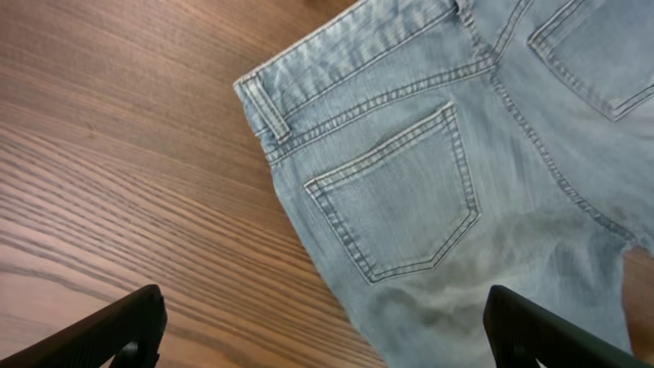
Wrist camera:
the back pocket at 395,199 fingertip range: 199 millimeters
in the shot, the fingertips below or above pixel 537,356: above
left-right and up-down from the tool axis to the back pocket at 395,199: right by 59 millimeters, down by 64 millimeters
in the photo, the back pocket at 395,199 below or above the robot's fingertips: above
